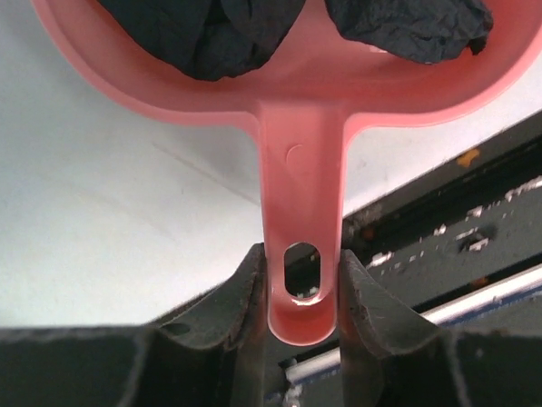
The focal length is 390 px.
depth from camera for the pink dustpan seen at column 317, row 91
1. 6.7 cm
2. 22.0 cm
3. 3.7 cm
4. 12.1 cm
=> 4.
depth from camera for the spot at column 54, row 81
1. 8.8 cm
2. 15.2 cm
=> 2.
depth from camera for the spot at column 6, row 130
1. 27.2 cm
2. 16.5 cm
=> 2.
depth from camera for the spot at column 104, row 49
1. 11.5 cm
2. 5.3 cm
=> 1.
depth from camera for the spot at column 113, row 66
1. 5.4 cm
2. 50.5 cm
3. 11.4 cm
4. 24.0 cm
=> 3.
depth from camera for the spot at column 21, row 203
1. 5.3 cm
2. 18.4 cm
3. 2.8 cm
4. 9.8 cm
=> 2.
